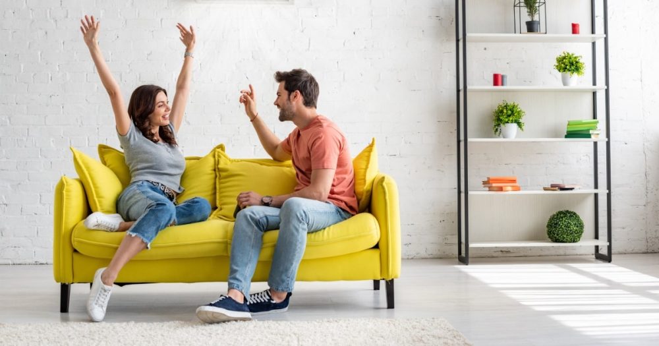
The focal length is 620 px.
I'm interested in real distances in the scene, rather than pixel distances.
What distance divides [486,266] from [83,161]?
2651 millimetres

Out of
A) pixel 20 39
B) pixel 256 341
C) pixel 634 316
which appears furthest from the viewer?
pixel 20 39

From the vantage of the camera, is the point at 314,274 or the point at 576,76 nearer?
the point at 314,274

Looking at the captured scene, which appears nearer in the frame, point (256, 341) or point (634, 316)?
point (256, 341)

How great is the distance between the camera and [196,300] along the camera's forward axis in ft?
10.3

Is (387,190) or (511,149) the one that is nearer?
(387,190)

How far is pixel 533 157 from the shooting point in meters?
4.66

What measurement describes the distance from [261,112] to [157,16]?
1001 mm

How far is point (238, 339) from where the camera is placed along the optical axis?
7.44 ft

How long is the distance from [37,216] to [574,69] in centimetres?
394

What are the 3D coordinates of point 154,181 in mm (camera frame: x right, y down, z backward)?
(-846, 41, -3021)

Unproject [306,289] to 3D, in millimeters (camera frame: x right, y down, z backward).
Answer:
(-125, 639, -3424)

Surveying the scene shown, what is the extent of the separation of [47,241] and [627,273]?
3891mm

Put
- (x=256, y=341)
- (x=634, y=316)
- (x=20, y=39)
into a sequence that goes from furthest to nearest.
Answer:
(x=20, y=39)
(x=634, y=316)
(x=256, y=341)

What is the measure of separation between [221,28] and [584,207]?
2.99m

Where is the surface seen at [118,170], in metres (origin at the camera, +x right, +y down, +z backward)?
(-1.06, -0.01, -3.16)

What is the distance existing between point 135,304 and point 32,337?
73 centimetres

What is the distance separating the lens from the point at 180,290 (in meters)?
3.39

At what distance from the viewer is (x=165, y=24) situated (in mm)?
4453

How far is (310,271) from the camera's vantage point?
2801mm

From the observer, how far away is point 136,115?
3.05 metres

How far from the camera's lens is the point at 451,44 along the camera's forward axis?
4602 mm

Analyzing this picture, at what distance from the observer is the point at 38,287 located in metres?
3.49
